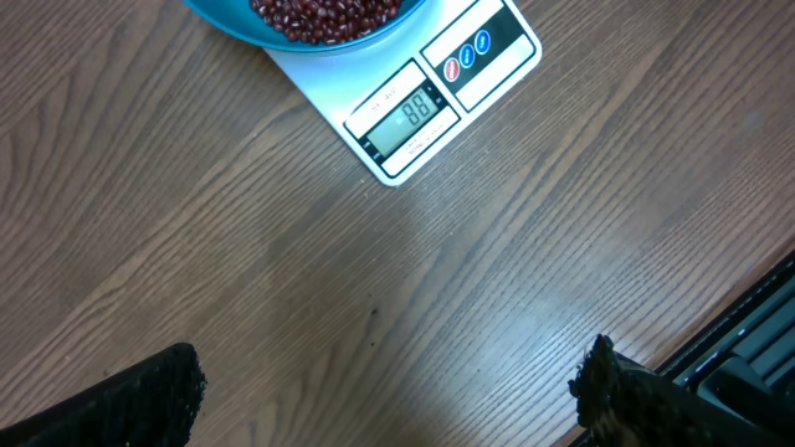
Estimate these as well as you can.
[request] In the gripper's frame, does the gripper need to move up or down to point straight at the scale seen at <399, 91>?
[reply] Move up.
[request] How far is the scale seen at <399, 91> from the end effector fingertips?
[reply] It's 0.227 metres.
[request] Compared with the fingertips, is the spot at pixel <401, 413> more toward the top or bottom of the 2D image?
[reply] The spot at pixel <401, 413> is nearer the bottom of the 2D image than the fingertips.
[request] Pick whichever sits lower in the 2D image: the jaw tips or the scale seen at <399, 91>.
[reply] In the 2D image, the jaw tips appear lower than the scale seen at <399, 91>.
